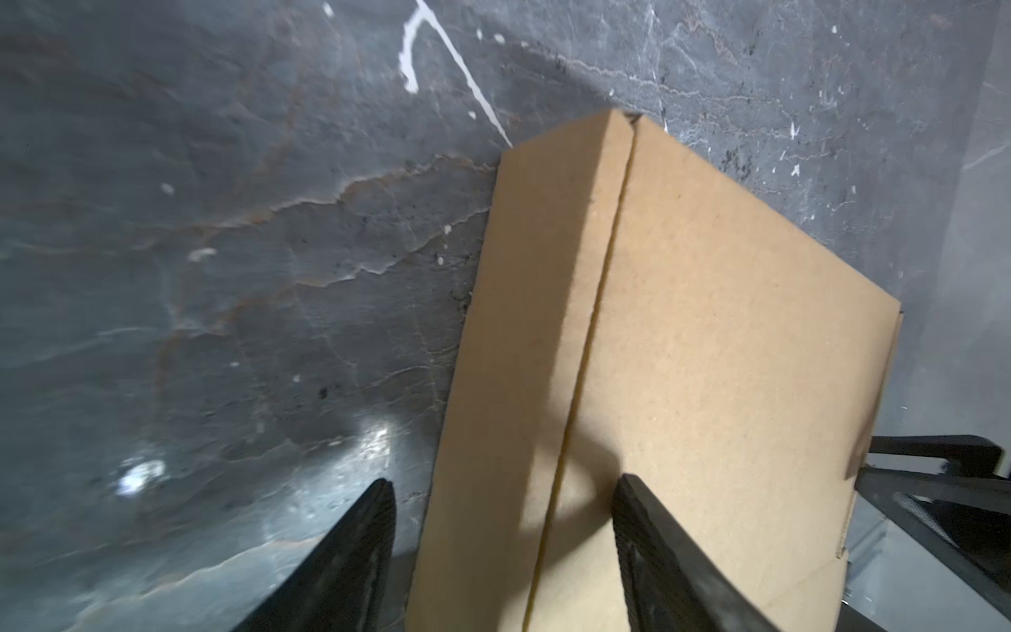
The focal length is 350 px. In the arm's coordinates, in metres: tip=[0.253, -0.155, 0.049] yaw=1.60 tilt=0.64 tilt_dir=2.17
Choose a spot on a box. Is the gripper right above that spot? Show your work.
Box: at (675, 347)
Spot straight below the gripper: (505, 502)
Gap right in the picture ~ 0.051 m
Gap up in the picture ~ 0.036 m
Picture right, in the arm's axes = (cos(yaw), sin(yaw)) = (cos(1.60), sin(1.60)) = (-0.029, 1.000)
Picture up, in the arm's axes = (-sin(yaw), cos(yaw)) = (-1.000, -0.029)
Move = gap right * picture right + gap up * picture up = 0.051 * (-0.029, 1.000) + 0.036 * (-1.000, -0.029) = (-0.037, 0.050) m
Goal = tip + move = (0.253, -0.155) + (-0.037, 0.050) = (0.216, -0.105) m
Length of the move = sqrt((-0.037)**2 + 0.050**2) = 0.062 m
Lined up (within 0.02 m)? 0.062 >= 0.02, so no
